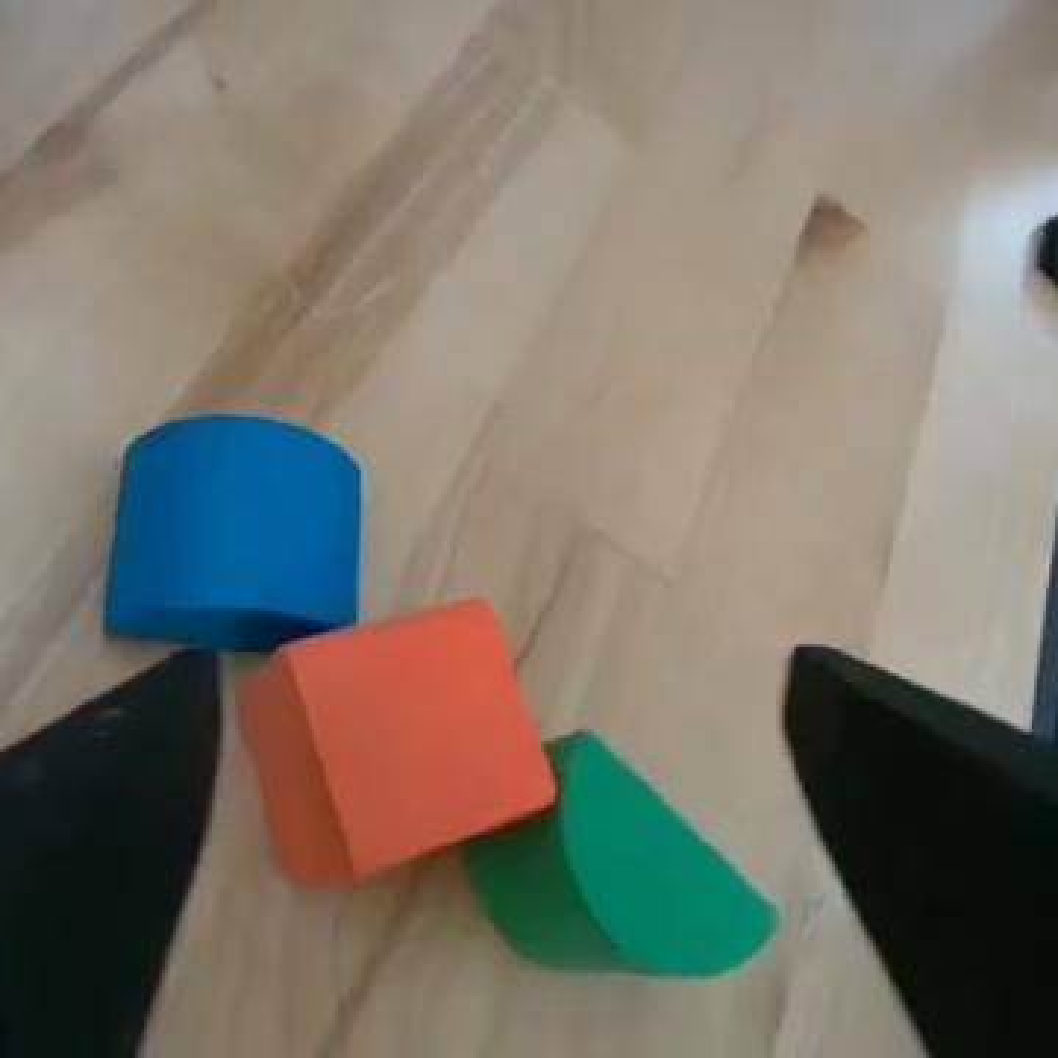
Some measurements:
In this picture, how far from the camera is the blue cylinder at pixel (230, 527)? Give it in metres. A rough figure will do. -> Close to 0.13 metres.
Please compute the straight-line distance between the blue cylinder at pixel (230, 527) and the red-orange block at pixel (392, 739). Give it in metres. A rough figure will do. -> About 0.04 metres apart.
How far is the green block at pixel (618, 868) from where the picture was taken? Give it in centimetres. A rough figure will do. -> About 12 centimetres.
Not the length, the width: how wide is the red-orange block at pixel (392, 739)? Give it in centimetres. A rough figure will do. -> It's about 4 centimetres across.
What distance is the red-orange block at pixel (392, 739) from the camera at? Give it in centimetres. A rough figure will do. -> It's roughly 12 centimetres from the lens.
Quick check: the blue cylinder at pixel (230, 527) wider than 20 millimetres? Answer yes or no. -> Yes
